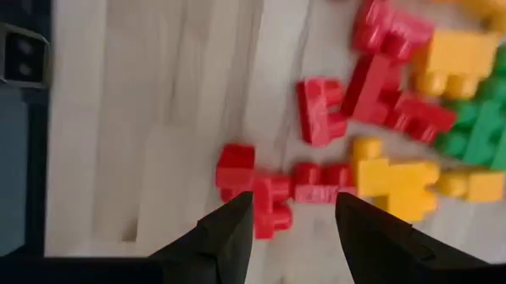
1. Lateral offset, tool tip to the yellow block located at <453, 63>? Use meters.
Maybe 0.160m right.
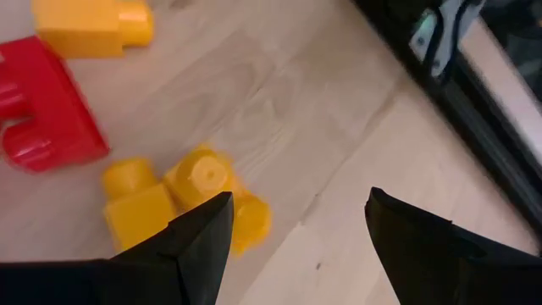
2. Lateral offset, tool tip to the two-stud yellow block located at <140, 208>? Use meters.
Maybe 0.081m left.
